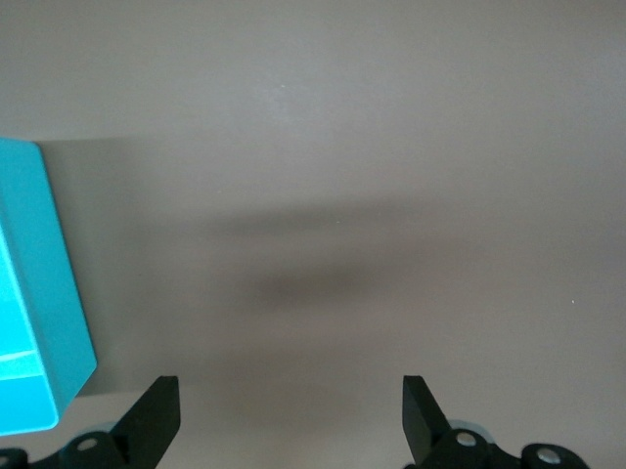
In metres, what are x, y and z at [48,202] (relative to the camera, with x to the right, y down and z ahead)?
(-0.316, -0.043, 0.443)

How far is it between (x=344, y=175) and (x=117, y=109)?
0.27m

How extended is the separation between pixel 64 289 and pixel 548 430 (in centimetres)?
70.1

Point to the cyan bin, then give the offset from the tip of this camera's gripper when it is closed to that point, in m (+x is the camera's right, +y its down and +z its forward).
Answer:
(35, 293), offset (-0.291, -0.003, 0.239)

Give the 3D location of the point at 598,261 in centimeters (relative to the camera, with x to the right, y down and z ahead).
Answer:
(37.6, 3.0, 50.0)

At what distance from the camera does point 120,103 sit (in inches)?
16.90

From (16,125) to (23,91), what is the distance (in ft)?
0.13

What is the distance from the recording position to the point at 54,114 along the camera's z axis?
1.410 ft

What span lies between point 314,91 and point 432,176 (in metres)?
0.17

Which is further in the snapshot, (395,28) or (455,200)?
(455,200)

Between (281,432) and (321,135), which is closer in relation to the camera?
(321,135)

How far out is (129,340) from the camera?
0.50 metres

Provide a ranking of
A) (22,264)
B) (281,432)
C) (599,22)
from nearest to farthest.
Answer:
(22,264) → (599,22) → (281,432)

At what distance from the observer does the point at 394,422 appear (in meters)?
0.55

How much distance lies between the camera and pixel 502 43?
0.43 metres

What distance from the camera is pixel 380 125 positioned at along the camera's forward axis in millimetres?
446

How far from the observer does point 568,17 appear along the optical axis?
425 mm

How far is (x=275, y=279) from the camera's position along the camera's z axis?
19.27 inches
